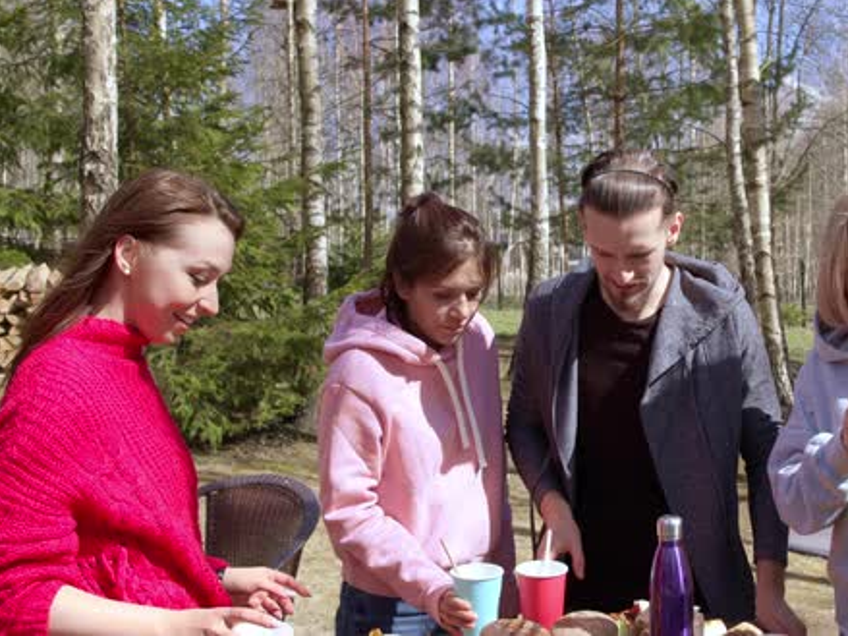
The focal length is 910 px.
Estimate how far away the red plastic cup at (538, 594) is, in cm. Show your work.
Edges: (547, 559), (547, 629)
True size ≈ 14.3 cm
Apparent size = 629 − 559 = 70 px
Depth = focal length × true size / apparent size = 910 × 14.3 / 70 = 185.9 cm
